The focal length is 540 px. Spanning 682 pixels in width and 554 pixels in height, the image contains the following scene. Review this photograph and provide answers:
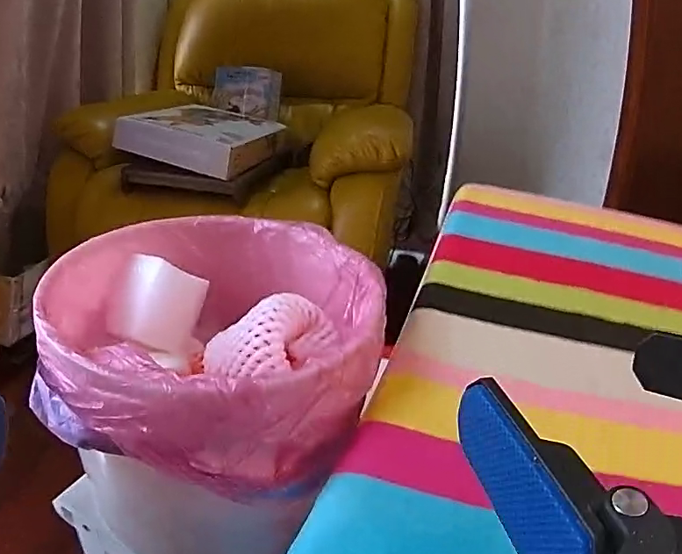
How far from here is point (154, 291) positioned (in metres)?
0.378

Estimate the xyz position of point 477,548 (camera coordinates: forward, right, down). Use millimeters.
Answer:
(214, 65, 119)

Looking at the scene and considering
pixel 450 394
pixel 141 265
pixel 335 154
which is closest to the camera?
pixel 450 394

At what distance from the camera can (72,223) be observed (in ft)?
3.769

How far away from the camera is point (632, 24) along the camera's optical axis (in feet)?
2.604

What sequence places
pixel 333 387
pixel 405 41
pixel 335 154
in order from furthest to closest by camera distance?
pixel 405 41
pixel 335 154
pixel 333 387

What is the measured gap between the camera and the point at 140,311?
37.7 cm

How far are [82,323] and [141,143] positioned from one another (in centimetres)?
82.1

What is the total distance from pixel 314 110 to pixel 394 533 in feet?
4.730

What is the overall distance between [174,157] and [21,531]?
812 mm

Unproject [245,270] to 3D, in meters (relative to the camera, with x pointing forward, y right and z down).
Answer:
(0.452, -0.080, -0.005)

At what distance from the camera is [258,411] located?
10.24 inches

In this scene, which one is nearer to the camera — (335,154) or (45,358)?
(45,358)

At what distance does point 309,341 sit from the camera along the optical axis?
314mm

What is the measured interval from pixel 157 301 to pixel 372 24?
1.397 m

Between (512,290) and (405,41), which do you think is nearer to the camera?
(512,290)

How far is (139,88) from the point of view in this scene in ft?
5.302

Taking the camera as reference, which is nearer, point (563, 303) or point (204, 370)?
point (204, 370)

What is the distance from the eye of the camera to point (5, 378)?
111.2 cm

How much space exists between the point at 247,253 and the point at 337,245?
89 millimetres

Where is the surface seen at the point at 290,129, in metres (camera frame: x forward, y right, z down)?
(1.415, -0.128, -0.395)

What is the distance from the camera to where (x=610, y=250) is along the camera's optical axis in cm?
52.7

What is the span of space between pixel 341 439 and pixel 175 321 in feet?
0.507
